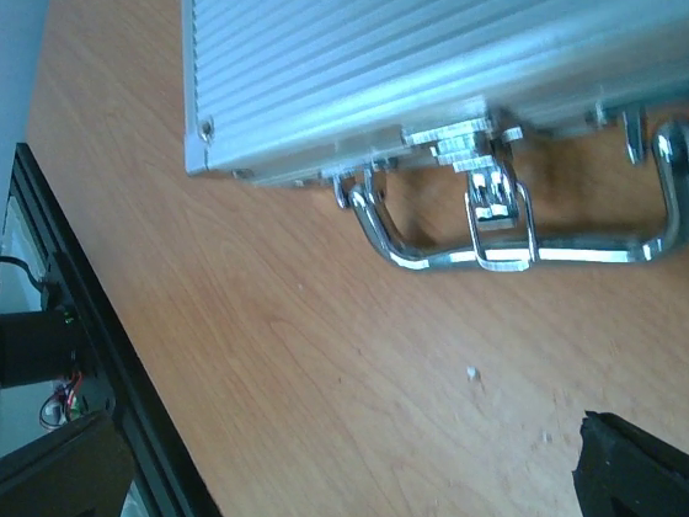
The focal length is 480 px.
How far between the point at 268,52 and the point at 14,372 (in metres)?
0.369

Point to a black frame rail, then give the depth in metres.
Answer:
[111,355], 0.396 metres

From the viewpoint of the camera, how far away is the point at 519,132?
12.8 cm

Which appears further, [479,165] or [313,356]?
[313,356]

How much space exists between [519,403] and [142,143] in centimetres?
30.9

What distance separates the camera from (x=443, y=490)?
180mm

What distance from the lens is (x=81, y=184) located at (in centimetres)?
43.2

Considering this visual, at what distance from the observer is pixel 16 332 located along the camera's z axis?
0.388 m

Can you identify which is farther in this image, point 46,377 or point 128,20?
point 46,377

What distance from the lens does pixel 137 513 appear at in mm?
364

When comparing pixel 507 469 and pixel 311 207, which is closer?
pixel 507 469

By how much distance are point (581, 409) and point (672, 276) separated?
0.048 m

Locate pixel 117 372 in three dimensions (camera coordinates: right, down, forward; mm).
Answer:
(-183, 92, 386)

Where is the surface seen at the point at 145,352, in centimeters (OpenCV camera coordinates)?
(-14.5, 6.9, 34.9)

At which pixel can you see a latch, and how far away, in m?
(496, 209), 0.143 m

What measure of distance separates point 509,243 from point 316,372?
0.117m

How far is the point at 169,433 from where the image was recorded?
1.090ft

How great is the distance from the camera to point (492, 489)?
0.548ft

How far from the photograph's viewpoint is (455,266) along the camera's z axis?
6.54 inches

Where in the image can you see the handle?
[517, 244]
